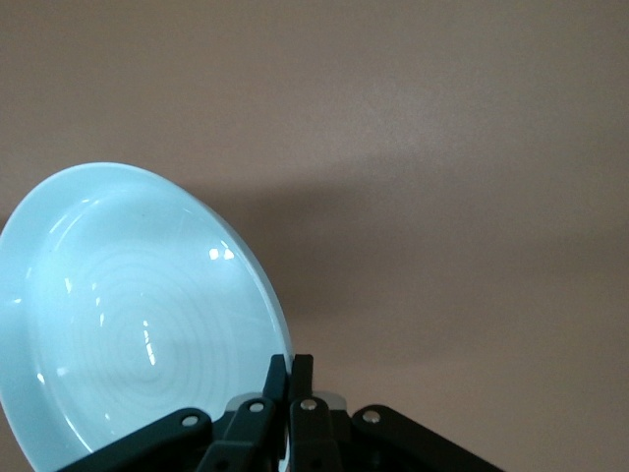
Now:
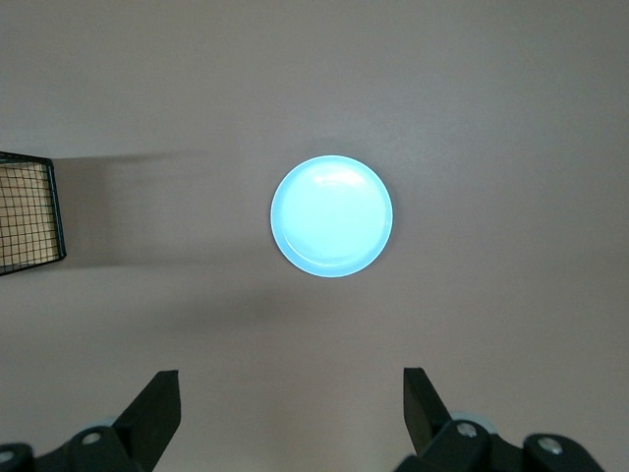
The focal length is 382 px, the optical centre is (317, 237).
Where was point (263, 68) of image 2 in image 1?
[164, 66]
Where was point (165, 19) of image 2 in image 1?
out of view
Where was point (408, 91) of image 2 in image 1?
[424, 99]
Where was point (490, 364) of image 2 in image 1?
out of view
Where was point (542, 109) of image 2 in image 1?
out of view
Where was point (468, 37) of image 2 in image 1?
out of view
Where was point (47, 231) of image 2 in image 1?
out of view
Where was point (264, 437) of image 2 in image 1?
out of view
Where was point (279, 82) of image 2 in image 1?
[193, 90]
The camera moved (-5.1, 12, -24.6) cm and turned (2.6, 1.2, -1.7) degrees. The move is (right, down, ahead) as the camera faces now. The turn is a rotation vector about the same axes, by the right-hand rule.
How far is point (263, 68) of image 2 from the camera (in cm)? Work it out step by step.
Match in image 1: (164, 66)
Lens distortion: small
With the camera's turn undone = (164, 66) rotated by (-2.6, -1.2, 1.7) degrees = (163, 81)
Parallax in x = 163 - 263 = -100 px
Pixels from centre = 163 - 317 = -154 px
Depth = (focal length * move right - pixels from centre * move ahead) / parallax = (382 * (-5.1) - (-154) * (-24.6)) / (-100) = (-1948.2 - 3788.4) / (-100) = -5736.6 / (-100) = 57.4 cm
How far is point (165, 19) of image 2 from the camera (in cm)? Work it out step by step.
Match in image 1: out of view, so can't triangulate
Depth by eye ~ 55.8 cm
